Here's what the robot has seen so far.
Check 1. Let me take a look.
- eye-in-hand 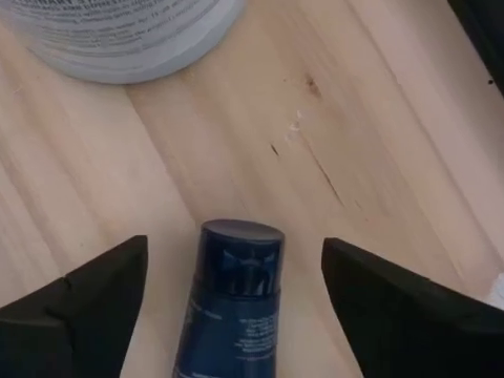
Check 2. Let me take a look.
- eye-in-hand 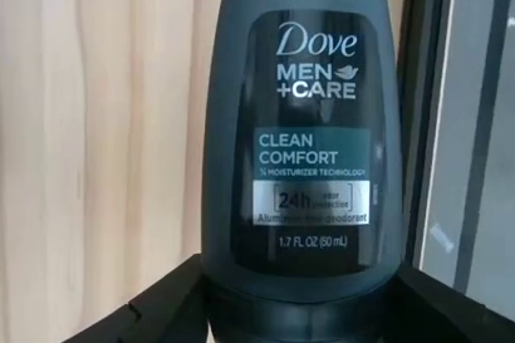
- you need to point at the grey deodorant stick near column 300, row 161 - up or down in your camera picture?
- up
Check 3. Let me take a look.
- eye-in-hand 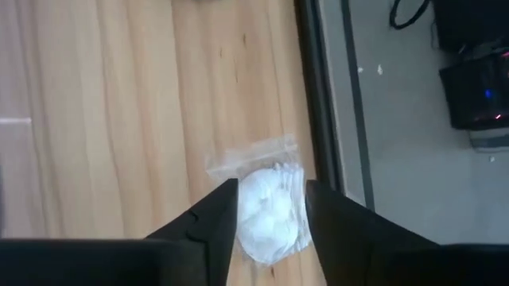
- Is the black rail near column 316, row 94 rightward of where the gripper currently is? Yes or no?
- yes
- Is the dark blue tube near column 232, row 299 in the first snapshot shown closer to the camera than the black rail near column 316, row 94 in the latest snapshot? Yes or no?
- yes
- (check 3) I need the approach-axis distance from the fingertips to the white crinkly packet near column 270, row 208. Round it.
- 4 inches
